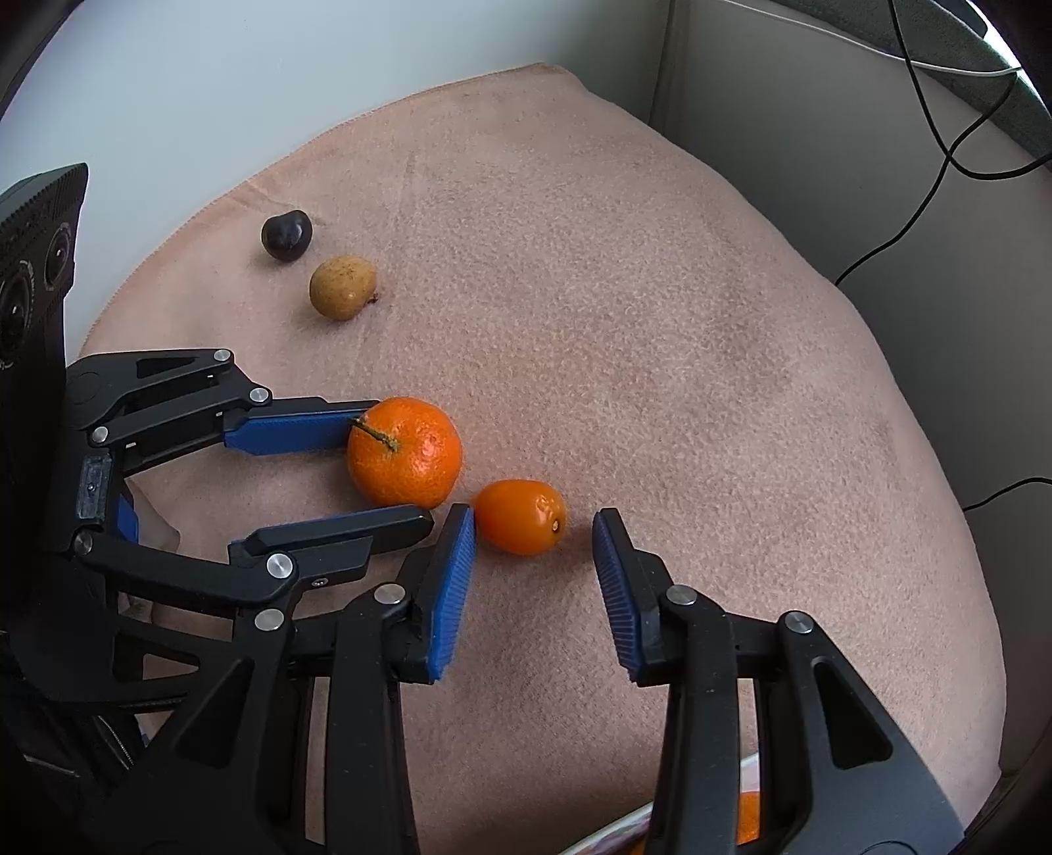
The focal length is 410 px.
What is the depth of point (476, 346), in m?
0.151
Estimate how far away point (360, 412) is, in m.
0.129
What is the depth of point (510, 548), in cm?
11.6
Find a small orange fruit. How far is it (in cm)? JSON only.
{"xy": [520, 517], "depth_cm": 11.3}
